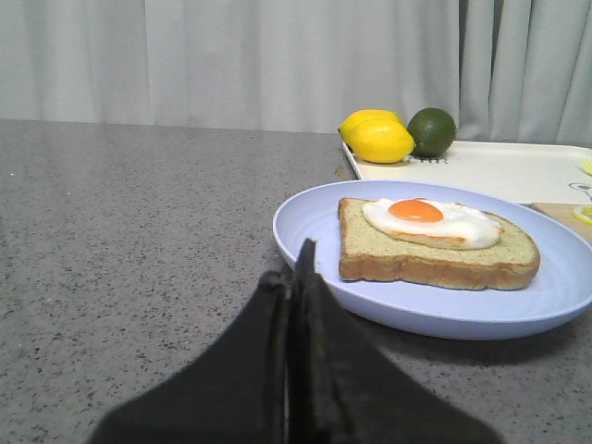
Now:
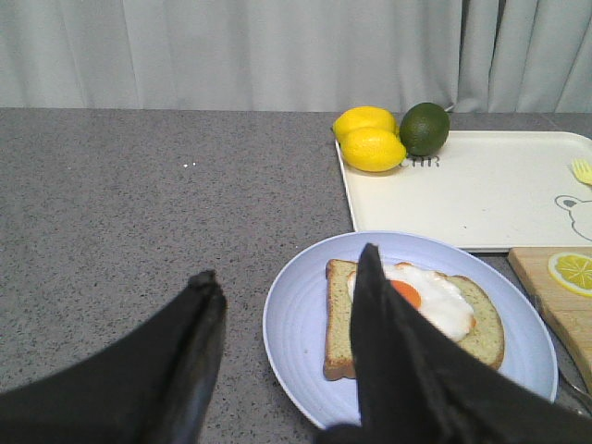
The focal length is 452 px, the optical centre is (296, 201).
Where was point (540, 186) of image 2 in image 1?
[552, 176]
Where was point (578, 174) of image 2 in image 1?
[589, 169]
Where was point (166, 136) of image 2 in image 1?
[174, 141]
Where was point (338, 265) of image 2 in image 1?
[351, 200]
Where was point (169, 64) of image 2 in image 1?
[183, 80]
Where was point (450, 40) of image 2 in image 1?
[449, 63]
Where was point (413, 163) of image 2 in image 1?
[421, 161]
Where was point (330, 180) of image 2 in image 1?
[339, 168]
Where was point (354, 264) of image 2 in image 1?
[368, 200]
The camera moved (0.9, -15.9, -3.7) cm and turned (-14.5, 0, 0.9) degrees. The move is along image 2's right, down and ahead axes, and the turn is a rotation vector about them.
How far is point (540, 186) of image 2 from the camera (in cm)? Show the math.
In image 1: (552, 176)
Lens distortion: small
With the camera's turn undone = (552, 176) rotated by (14.5, 0, -0.9) degrees = (563, 53)
Parallax in y = 53 − 186 = -133 px
Pixels from centre = 53 − 201 = -148 px
Depth = (focal length × move down − pixels from centre × move ahead) ÷ parallax = (452 × (-15.9) − (-148) × (-3.7)) ÷ (-133) = (-7186.8 − 547.6) ÷ (-133) = -7734.4 ÷ (-133) = 58.2 cm
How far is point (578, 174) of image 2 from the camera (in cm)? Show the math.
In image 1: (589, 169)
Lens distortion: small
With the camera's turn undone = (589, 169) rotated by (14.5, 0, -0.9) degrees = (603, 44)
Parallax in y = 44 − 174 = -130 px
Pixels from centre = 44 − 201 = -157 px
Depth = (focal length × move down − pixels from centre × move ahead) ÷ parallax = (452 × (-15.9) − (-157) × (-3.7)) ÷ (-130) = (-7186.8 − 580.9) ÷ (-130) = -7767.7 ÷ (-130) = 59.8 cm
